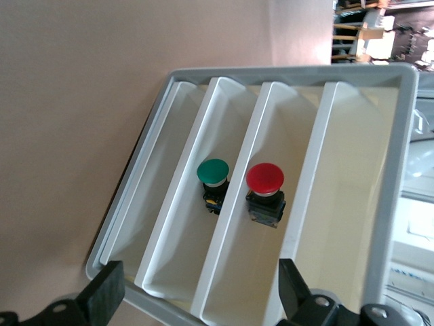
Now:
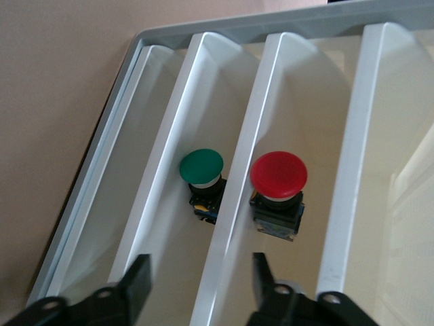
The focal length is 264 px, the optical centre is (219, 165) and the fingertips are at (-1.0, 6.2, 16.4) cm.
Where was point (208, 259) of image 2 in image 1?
[213, 240]
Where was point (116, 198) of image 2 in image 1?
[149, 194]
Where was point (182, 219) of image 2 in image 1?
[197, 210]
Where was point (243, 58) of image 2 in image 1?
[246, 94]
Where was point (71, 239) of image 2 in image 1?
[117, 221]
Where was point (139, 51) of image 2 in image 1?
[171, 85]
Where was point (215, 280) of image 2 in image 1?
[216, 255]
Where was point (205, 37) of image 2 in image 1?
[220, 80]
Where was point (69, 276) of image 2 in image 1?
[115, 247]
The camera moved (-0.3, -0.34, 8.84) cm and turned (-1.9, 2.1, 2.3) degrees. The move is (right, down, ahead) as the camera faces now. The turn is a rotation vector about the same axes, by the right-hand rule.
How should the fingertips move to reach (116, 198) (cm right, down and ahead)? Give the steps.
In image 1: (149, 194)
Lens distortion: small
Without the rotation = (149, 194) rotated by (1.9, -2.1, -2.3) degrees = (140, 188)
Disparity in x = 140 − 116 = 24 px
Pixels from centre = 140 − 219 = -79 px
Depth = (focal length × move right − pixels from centre × move ahead) ÷ disparity = (264 × (-0.3) − (-79) × 8.84) ÷ 24 = (-79.2 − (-698.36)) ÷ 24 = 619.16 ÷ 24 = 25.8 cm
Right of the camera = (x − centre x) × depth ÷ focal length = (116 − 219) × 25.8 ÷ 264 = -10.1 cm
Down from the camera = (y − centre y) × depth ÷ focal length = (198 − 165) × 25.8 ÷ 264 = 3.2 cm
From the fingertips = (right, down, depth) − fingertips = (-10.1, 3.2, 25.8) − (-1.0, 6.2, 16.4) = (-9.1, -3.0, 9.4) cm
Would the fingertips close on that exact spot? no
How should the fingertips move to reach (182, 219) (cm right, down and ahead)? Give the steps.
In image 1: (197, 210)
Lens distortion: small
Without the rotation = (197, 210) rotated by (1.9, -2.1, -2.3) degrees = (189, 202)
Disparity in y = 202 − 219 = -17 px
Pixels from centre = 202 − 165 = 37 px
Depth = (focal length × move down − pixels from centre × move ahead) ÷ disparity = (264 × (-0.34) − 37 × 8.84) ÷ (-17) = (-89.76 − 327.08) ÷ (-17) = -416.84 ÷ (-17) = 24.5 cm
Right of the camera = (x − centre x) × depth ÷ focal length = (182 − 219) × 24.5 ÷ 264 = -3.4 cm
Down from the camera = (y − centre y) × depth ÷ focal length = (219 − 165) × 24.5 ÷ 264 = 5.0 cm
From the fingertips = (right, down, depth) − fingertips = (-3.4, 5.0, 24.5) − (-1.0, 6.2, 16.4) = (-2.4, -1.2, 8.1) cm
Would the fingertips close on that exact spot? no
